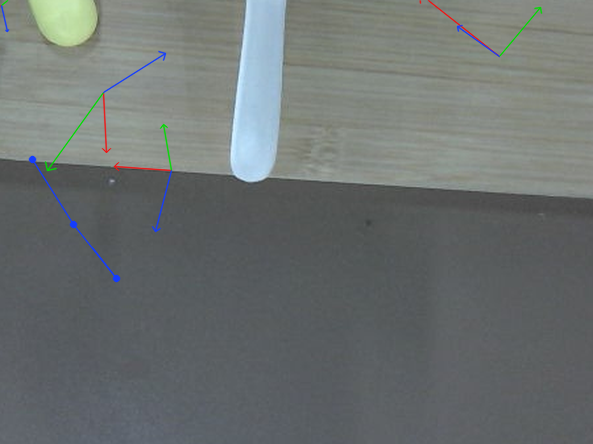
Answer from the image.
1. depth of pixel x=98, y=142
It's roughly 22.4 centimetres from the lens.
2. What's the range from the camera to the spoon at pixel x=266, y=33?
21.9 centimetres or so.
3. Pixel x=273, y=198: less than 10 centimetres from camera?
No
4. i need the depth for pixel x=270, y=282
It's about 24.9 centimetres away.
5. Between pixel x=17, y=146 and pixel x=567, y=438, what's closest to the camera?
Pretty sure it's pixel x=17, y=146.
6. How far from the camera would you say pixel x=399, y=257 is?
Close to 25.8 centimetres.
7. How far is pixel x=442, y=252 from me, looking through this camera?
Maybe 26.1 centimetres.
